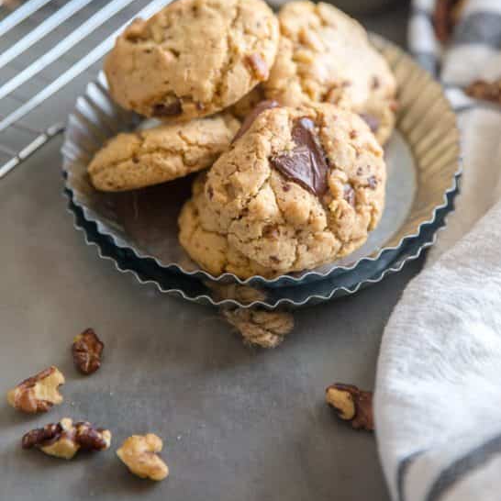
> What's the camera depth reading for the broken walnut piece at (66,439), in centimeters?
46.8cm
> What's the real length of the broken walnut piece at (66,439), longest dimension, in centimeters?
2.5cm
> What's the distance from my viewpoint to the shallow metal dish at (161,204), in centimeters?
52.6cm
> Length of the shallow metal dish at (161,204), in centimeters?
12.4cm
